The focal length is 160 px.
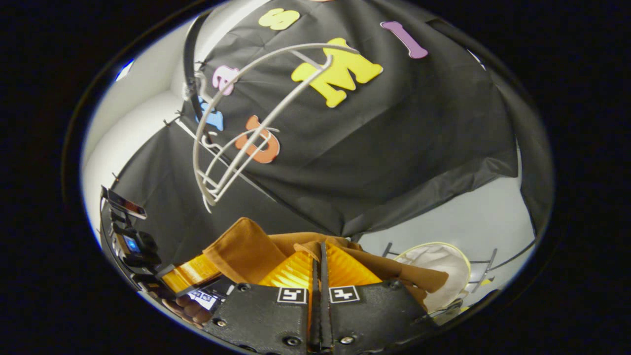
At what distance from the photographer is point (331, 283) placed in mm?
86

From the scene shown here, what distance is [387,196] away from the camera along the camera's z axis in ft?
3.09

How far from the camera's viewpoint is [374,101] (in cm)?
59.8

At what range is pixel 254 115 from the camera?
0.76 meters

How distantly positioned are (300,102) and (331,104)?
14.9cm

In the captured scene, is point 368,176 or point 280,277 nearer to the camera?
point 280,277

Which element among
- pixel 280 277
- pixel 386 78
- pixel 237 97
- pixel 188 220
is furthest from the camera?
pixel 188 220

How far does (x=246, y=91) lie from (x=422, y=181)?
3.884ft

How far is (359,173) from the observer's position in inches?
34.64

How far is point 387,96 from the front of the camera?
0.56m

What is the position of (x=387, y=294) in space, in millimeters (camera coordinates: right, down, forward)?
(38, 59, 60)

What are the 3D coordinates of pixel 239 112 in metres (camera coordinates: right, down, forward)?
(-0.419, -0.520, 0.750)

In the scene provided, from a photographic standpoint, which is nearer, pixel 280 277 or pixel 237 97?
pixel 280 277

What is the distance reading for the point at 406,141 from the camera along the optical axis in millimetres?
705

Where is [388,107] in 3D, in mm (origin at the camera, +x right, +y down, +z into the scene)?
(350, -449, 603)

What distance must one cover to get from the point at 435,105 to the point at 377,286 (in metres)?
0.93

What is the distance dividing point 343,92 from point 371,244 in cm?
111.7

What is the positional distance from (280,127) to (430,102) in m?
0.82

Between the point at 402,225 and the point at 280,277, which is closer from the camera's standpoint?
the point at 280,277

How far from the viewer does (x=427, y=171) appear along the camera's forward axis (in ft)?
2.64

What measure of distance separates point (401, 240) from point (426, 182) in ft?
1.52

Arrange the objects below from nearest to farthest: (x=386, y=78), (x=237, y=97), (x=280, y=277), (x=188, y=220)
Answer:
(x=280, y=277) → (x=386, y=78) → (x=237, y=97) → (x=188, y=220)

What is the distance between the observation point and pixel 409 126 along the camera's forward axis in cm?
64.9
